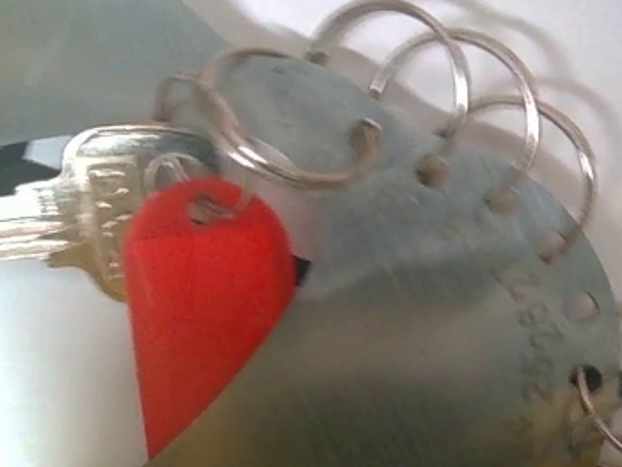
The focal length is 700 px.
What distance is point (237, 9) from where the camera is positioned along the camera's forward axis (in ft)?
0.33

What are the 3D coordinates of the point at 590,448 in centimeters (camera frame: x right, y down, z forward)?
(3.7, 2.8, 8.9)

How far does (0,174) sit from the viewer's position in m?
0.10

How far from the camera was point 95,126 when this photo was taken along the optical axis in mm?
97

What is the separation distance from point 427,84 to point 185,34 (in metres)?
0.03

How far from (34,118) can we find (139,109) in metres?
0.01

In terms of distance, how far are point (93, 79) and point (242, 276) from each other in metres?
0.03

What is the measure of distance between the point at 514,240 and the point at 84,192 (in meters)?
0.06

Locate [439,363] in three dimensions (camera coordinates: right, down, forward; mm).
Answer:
(16, 17, 88)

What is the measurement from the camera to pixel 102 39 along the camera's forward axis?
98mm

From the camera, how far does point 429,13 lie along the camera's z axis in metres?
0.10

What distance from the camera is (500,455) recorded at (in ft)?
0.29

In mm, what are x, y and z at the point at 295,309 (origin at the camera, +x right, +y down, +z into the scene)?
(-2, 10, 90)

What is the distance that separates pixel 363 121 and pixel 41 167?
0.149ft

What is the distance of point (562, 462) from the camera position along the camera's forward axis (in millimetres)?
88

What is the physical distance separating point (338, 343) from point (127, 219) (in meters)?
0.03

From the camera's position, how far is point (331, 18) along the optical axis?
0.10 m

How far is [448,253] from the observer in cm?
9.0
